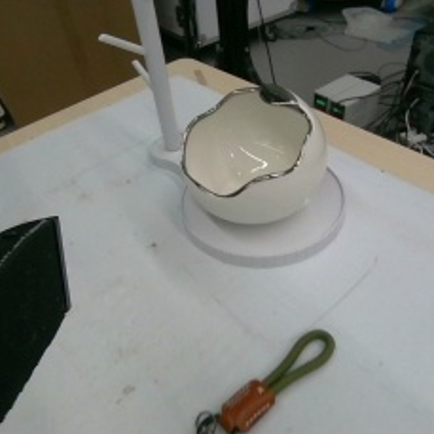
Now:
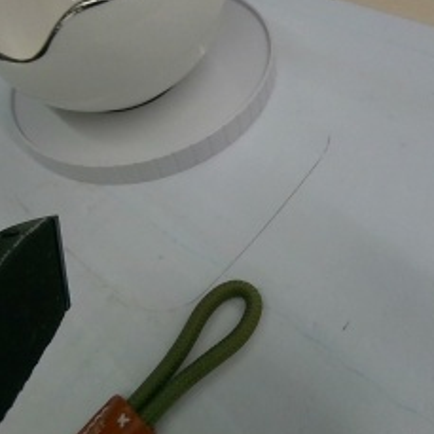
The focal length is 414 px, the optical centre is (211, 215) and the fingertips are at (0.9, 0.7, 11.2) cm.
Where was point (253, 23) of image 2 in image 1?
[333, 183]
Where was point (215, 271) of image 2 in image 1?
[307, 324]
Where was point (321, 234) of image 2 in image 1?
[370, 311]
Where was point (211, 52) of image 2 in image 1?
[307, 197]
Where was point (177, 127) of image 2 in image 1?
[286, 240]
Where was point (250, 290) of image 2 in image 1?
[328, 336]
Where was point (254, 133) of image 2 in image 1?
[331, 249]
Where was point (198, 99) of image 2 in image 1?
[299, 225]
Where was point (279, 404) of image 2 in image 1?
[343, 397]
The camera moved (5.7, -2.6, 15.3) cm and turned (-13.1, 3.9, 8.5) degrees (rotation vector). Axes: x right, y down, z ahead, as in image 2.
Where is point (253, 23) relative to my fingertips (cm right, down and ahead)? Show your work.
Match in image 1: (333, 183)
Lens distortion: small
Corrected for the turn = (333, 183) rotated by (13.1, -3.9, -8.5) degrees = (295, 69)
Parallax in y = 69 - 23 = 46 px
Pixels from centre = 69 - 215 = -146 px
Depth = (focal length * move down - pixels from centre * move ahead) / parallax = (414 * (-2.6) - (-146) * 15.3) / 46 = (-1076.4 - (-2233.8)) / 46 = 1157.4 / 46 = 25.2 cm
Right of the camera = (x - centre x) * depth / focal length = (253 - 211) * 25.2 / 414 = 2.6 cm
Down from the camera = (y - centre y) * depth / focal length = (23 - 215) * 25.2 / 414 = -11.7 cm
From the fingertips = (right, down, depth) - fingertips = (2.6, -11.7, 25.2) - (0.9, 0.7, 11.2) = (1.7, -12.4, 14.0) cm
If I closed now, would that point be between the fingertips? no
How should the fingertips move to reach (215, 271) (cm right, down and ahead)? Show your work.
Match in image 1: (307, 324)
Lens distortion: small
Corrected for the turn = (307, 324) rotated by (13.1, -3.9, -8.5) degrees = (283, 214)
Parallax in x = 283 - 215 = 68 px
Pixels from centre = 283 - 211 = 72 px
Depth = (focal length * move right - pixels from centre * move ahead) / parallax = (414 * 5.7 - 72 * 15.3) / 68 = (2359.8 - 1101.6) / 68 = 1258.2 / 68 = 18.5 cm
Right of the camera = (x - centre x) * depth / focal length = (215 - 211) * 18.5 / 414 = 0.2 cm
Down from the camera = (y - centre y) * depth / focal length = (271 - 215) * 18.5 / 414 = 2.5 cm
From the fingertips = (right, down, depth) - fingertips = (0.2, 2.5, 18.5) - (0.9, 0.7, 11.2) = (-0.7, 1.8, 7.3) cm
If I closed now, would that point be between the fingertips? no
